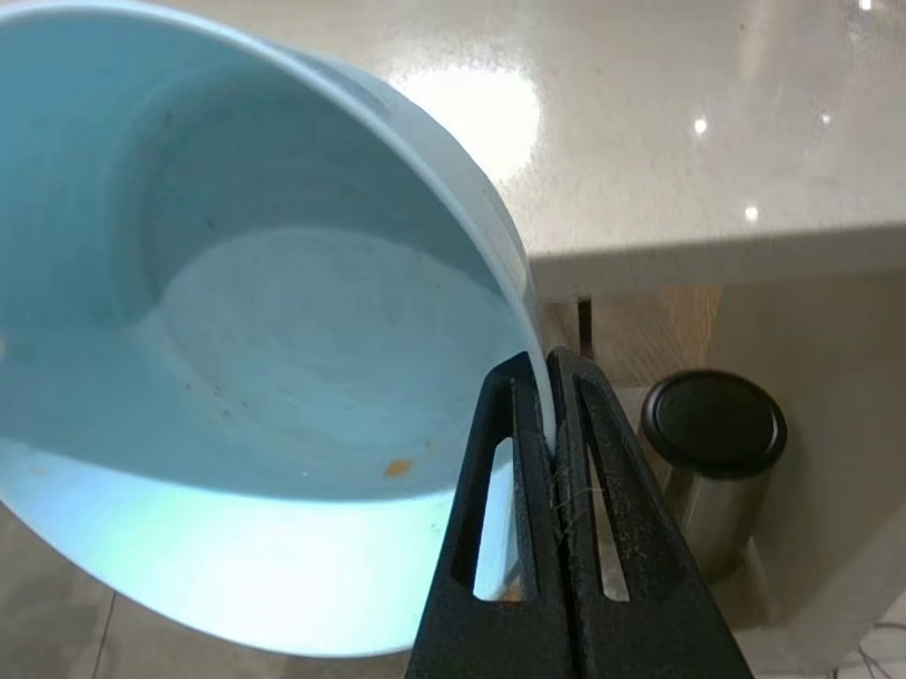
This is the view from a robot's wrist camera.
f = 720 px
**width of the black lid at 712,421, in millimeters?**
200 mm

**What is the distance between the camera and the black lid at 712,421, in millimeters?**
1016 mm

